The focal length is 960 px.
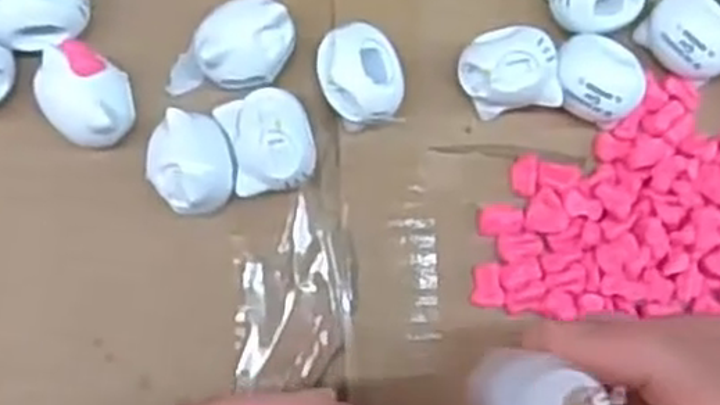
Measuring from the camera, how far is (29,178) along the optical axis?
0.842 feet

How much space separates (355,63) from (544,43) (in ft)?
0.158

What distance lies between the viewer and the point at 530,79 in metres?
0.242

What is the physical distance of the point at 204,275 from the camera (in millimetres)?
256

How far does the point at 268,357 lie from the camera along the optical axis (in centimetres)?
25.5

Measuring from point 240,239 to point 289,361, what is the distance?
3.5 centimetres

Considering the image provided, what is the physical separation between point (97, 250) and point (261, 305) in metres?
0.045

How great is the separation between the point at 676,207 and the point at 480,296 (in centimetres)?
5.9

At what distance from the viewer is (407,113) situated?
0.262 m

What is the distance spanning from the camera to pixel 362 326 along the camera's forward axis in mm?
255

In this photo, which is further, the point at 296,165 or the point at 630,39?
the point at 630,39

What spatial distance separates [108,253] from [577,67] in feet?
0.433

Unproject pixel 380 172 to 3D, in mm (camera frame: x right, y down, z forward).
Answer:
(6, -8, 260)

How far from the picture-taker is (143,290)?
255mm

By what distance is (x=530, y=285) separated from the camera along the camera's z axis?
25.5 cm

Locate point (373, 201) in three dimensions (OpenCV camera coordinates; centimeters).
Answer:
(0.4, 0.0, 25.9)

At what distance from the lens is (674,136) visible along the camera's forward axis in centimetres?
26.2

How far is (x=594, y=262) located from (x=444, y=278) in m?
0.041

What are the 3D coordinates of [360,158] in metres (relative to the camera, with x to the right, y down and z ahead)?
(0.000, -0.012, 0.260)
